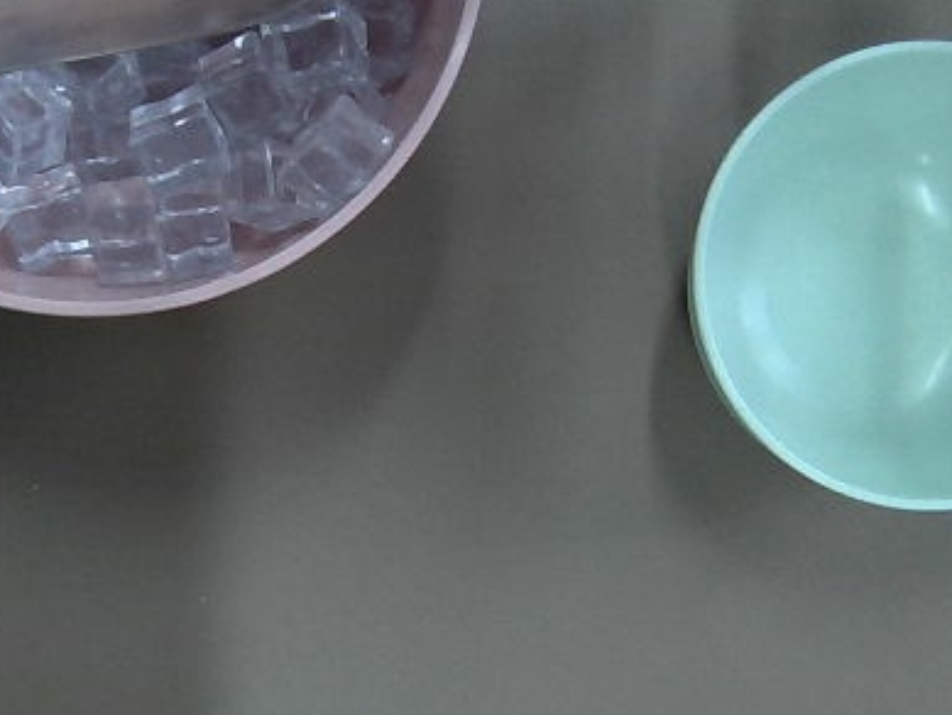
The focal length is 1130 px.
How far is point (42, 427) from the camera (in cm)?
38.3
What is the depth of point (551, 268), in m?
0.385
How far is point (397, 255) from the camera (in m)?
0.384
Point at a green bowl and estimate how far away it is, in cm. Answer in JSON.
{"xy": [918, 250], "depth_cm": 37.7}
